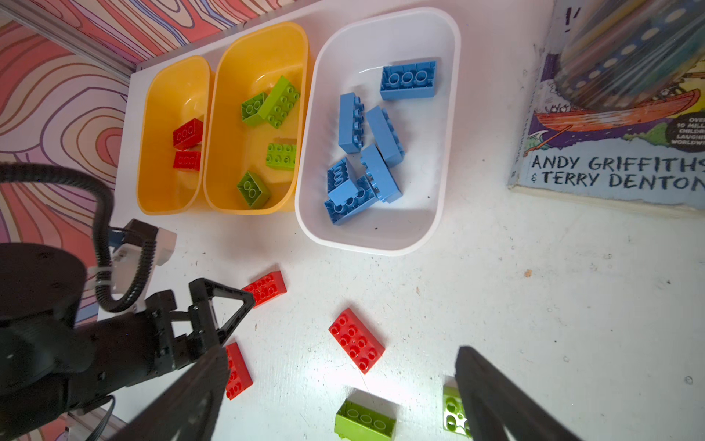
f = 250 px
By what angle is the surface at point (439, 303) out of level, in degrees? 0 deg.
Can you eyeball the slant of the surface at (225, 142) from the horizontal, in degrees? 84 deg.
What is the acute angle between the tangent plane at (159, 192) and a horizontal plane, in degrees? 86 deg.
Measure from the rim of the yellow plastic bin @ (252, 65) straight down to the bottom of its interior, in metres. 0.063 m.
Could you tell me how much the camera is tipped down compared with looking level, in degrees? 68 deg.
